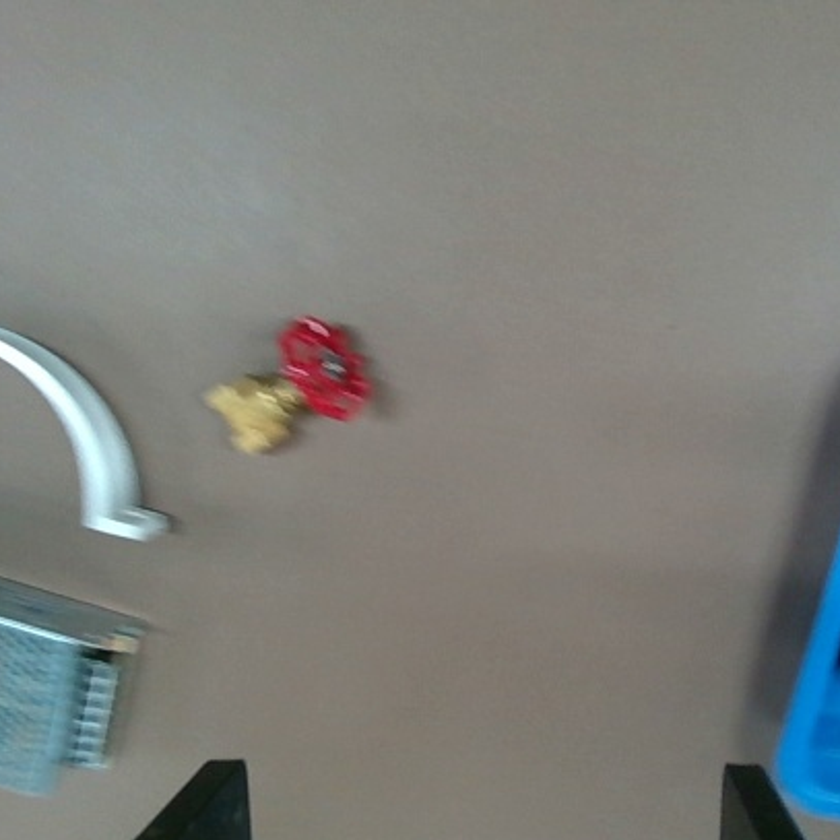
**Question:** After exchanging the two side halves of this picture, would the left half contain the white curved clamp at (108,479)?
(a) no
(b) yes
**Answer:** (a)

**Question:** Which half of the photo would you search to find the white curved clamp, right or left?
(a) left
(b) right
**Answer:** (a)

